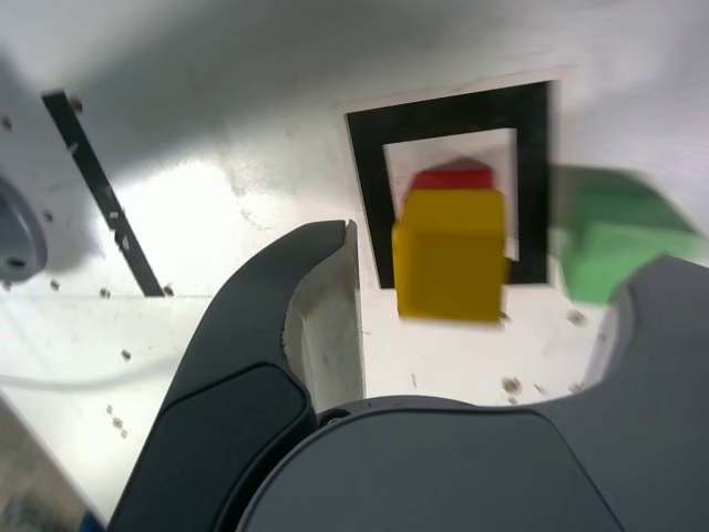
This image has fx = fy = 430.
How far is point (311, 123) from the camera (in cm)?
22.6
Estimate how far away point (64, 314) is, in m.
0.373
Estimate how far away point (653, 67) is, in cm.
17.5
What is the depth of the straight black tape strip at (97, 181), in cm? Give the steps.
True span ≈ 14.8 cm
Edge pixels: (52, 93), (156, 296)
Span in the image = sqrt((156 - 52)^2 + (296 - 93)^2) = 228 px
Depth = focal length * true span / span in the image = 430 * 14.8 / 228 = 27.9 cm
